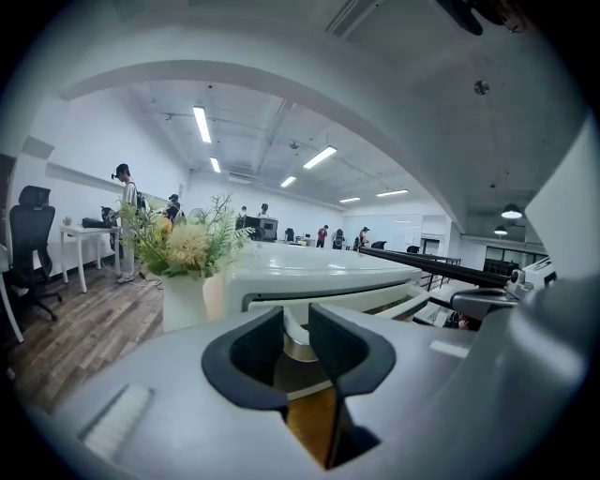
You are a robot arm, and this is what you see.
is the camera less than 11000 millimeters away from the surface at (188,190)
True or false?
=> True.
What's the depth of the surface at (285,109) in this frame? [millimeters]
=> Roughly 2242 millimeters.
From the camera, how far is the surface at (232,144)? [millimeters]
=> Estimated at 3499 millimeters.
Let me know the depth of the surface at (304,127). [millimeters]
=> Roughly 2807 millimeters from the viewpoint.
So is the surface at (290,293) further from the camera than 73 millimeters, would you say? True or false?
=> True.
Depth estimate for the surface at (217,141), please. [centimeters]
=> Maybe 323.7 centimeters.
